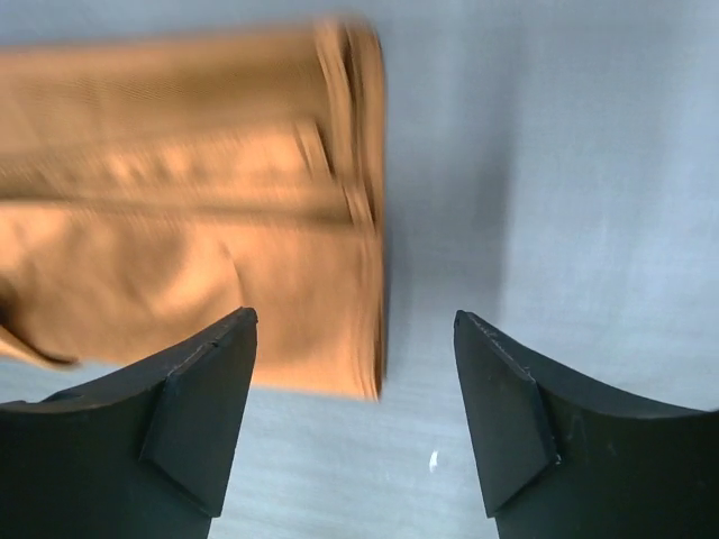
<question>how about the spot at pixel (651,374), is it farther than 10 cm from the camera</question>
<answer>Yes</answer>
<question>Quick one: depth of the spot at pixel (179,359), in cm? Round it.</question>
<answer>The camera is 10 cm from the spot at pixel (179,359).</answer>
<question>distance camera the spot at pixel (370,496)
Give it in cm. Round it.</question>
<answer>Maybe 22 cm.</answer>
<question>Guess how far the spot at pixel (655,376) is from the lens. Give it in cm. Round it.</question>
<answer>It's about 17 cm away.</answer>
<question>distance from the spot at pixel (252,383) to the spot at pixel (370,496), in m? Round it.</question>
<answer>I'd say 0.09 m.</answer>
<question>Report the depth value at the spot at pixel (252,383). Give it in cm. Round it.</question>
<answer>20 cm.</answer>
